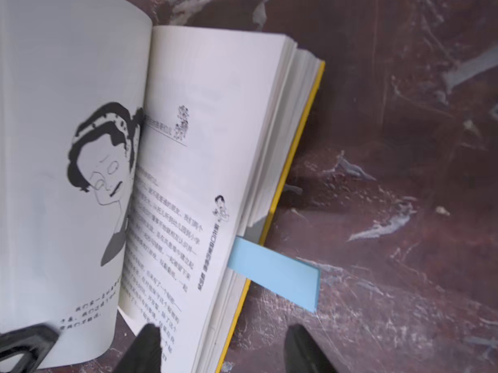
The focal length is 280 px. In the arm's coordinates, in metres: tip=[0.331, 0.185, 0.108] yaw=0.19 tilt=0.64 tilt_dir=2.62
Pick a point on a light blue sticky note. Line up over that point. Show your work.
Light blue sticky note: at (275, 273)
Where the gripper would land: (274, 281)
Error right in the picture ≈ 0.000 m
Error up in the picture ≈ 0.004 m
Picture right, in the arm's axes = (cos(yaw), sin(yaw)) = (cos(0.19), sin(0.19)) = (0.982, 0.189)
Picture up, in the arm's axes = (-sin(yaw), cos(yaw)) = (-0.189, 0.982)
Move = error right × picture right + error up × picture up = 0.000 × (0.982, 0.189) + 0.004 × (-0.189, 0.982) = (-0.001, 0.004) m
New position = tip + move = (0.331, 0.185) + (-0.001, 0.004) = (0.330, 0.189) m
Length of the move = √((-0.001)² + 0.004²) = 0.004 m
Lined up before moving (within 0.02 m)? 0.004 < 0.02, so yes
